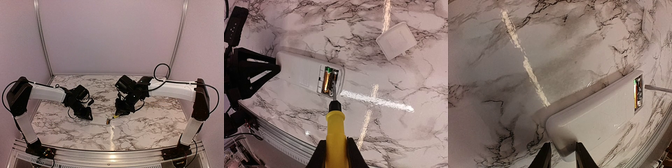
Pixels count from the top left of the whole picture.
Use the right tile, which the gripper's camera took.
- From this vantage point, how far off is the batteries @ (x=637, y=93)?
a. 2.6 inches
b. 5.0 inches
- b
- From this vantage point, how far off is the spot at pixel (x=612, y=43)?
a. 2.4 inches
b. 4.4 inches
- b
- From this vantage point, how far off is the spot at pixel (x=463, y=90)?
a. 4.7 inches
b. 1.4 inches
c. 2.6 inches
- c
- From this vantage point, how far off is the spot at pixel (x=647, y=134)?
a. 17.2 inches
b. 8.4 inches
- b
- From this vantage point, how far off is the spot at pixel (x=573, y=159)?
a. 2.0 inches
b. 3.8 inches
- b
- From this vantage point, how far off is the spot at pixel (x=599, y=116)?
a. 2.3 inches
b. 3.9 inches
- b
